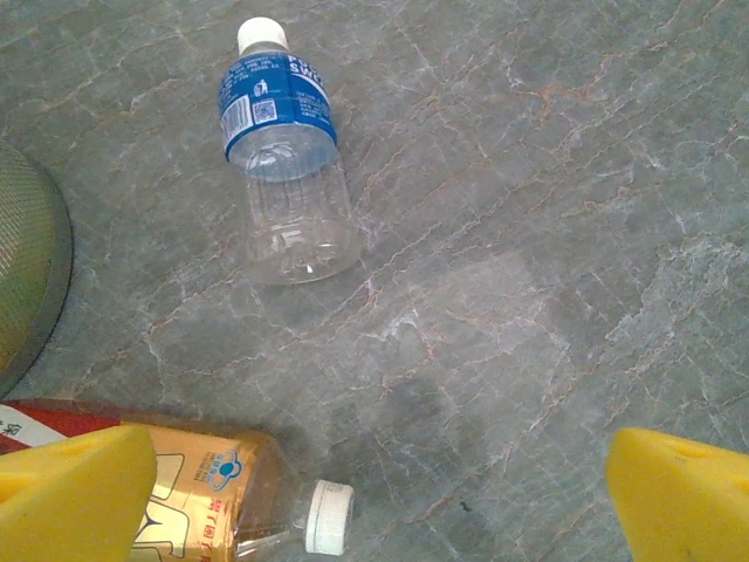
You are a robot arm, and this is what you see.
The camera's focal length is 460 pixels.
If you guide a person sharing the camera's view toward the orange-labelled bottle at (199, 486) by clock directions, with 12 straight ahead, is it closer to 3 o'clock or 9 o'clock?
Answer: 9 o'clock
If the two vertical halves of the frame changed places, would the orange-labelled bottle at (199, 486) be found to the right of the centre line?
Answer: Yes
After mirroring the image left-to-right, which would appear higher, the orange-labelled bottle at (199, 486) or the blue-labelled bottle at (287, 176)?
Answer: The blue-labelled bottle
